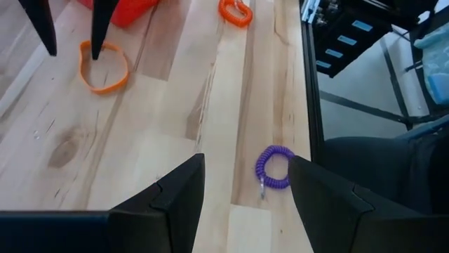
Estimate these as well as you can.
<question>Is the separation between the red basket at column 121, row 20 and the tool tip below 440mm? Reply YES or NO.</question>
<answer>YES</answer>
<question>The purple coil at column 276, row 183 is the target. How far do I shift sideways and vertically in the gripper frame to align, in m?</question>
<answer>0.042 right, 0.079 down</answer>
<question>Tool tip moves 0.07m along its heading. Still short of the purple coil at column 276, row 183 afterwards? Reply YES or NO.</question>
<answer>YES</answer>
